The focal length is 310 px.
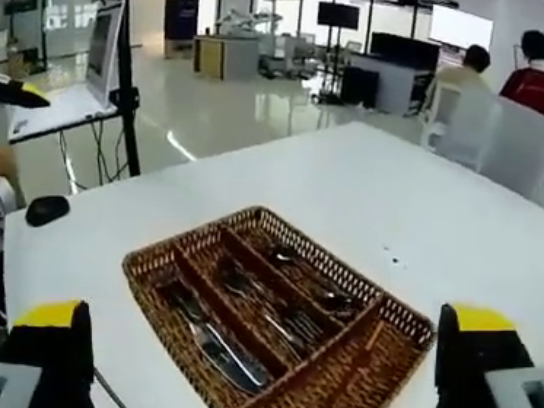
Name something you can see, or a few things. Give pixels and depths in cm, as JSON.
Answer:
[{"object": "brown wicker cutlery basket", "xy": [353, 407], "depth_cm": 28.5}, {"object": "tripod pole", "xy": [127, 35], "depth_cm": 65.7}]

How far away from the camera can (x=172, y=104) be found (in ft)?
12.052

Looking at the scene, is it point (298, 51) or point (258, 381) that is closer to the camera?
point (258, 381)

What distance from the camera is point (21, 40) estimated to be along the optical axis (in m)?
3.837

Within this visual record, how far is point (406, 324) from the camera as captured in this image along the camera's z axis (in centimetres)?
36.7

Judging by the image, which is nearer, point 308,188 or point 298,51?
point 308,188

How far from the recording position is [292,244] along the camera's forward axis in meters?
0.494

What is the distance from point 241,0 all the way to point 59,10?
3.872 m

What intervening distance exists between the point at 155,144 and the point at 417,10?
498.0 cm

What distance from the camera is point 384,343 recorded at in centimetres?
36.0

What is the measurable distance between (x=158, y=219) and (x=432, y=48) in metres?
4.705

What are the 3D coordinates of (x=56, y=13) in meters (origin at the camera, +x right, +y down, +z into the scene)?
(-4.256, -3.613, 4.035)

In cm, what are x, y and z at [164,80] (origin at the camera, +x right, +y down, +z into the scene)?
(-181.0, -204.0, 462.2)

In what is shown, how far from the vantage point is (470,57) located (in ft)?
5.519

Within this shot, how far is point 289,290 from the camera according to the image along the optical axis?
39.7cm

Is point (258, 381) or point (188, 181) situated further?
point (188, 181)

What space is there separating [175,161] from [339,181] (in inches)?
79.39

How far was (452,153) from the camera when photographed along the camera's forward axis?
1.018m
